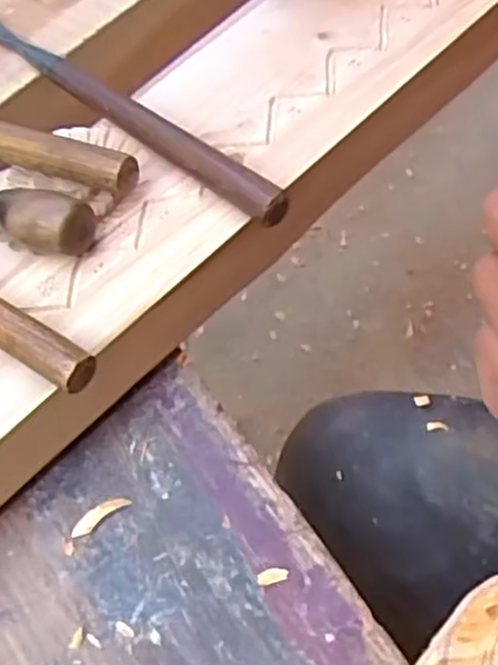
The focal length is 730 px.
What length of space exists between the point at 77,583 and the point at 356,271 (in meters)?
0.80

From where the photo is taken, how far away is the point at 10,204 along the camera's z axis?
32.8 cm

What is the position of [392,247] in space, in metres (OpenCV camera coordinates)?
(0.211, -0.125, 1.065)

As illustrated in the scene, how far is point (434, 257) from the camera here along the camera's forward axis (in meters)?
1.05

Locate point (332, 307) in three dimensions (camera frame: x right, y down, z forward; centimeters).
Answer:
(11.8, -3.6, 102.5)

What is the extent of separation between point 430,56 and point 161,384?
0.22 m

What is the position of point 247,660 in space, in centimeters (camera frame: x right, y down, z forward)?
(0.0, 13.0, 29.7)

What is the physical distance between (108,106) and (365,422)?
21.3cm

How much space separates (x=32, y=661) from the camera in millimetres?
304

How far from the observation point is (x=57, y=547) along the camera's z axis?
0.33 metres

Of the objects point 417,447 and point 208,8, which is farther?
point 208,8

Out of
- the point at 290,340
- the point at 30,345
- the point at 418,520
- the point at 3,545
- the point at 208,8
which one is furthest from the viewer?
the point at 290,340

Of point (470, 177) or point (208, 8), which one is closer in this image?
point (208, 8)

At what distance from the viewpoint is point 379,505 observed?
37.3 centimetres

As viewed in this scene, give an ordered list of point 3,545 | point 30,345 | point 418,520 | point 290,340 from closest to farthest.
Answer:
point 30,345
point 3,545
point 418,520
point 290,340

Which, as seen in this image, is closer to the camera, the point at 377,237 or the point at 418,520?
the point at 418,520

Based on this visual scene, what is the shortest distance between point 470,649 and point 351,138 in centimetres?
23.7

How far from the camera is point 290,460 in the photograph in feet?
1.35

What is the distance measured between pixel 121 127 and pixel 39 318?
0.371 ft

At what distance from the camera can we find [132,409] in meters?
0.36

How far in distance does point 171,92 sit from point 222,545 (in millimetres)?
224

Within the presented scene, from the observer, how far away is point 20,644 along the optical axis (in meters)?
0.31

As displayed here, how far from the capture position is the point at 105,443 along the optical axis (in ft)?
1.14
